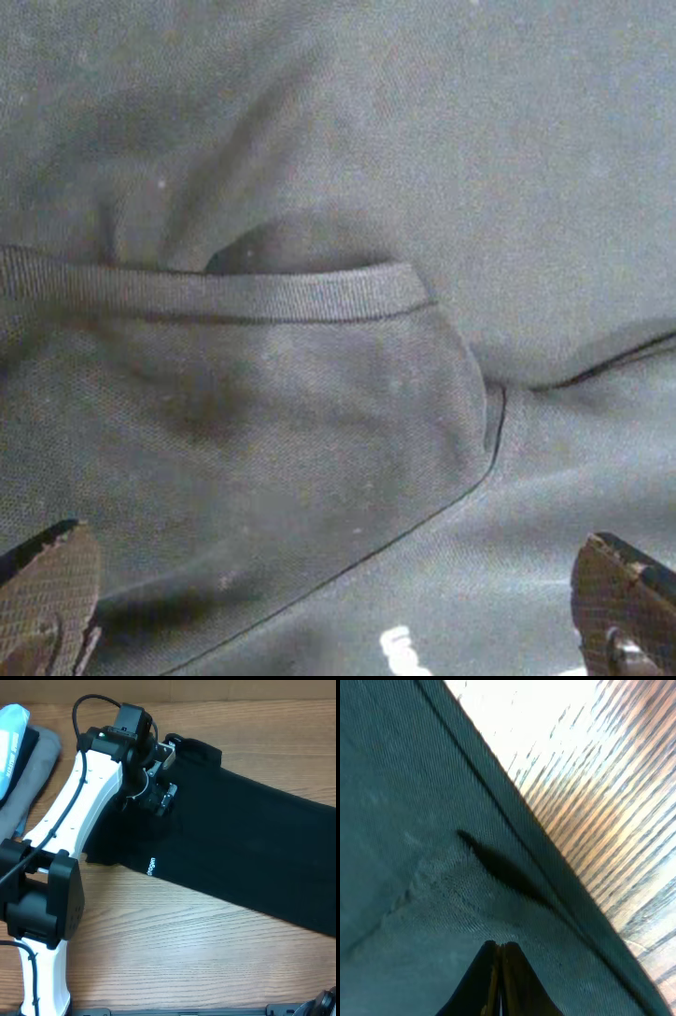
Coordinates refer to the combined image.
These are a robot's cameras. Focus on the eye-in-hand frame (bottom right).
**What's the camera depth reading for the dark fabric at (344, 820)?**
13 cm.

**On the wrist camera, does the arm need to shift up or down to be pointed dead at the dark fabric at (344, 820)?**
Up.

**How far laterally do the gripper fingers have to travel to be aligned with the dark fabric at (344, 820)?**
7 cm left.

